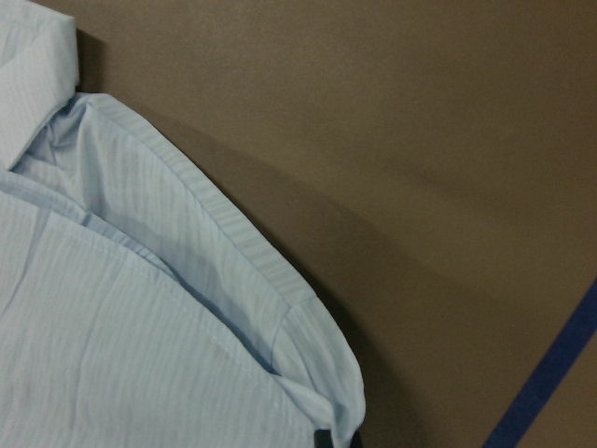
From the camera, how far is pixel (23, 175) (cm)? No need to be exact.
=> 24 cm
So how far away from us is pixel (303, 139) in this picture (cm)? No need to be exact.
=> 20 cm
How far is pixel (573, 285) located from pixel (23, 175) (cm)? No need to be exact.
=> 27 cm
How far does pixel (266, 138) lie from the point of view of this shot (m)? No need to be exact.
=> 0.20 m
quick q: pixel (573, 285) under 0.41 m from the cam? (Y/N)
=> Y
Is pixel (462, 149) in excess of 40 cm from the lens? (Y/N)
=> N
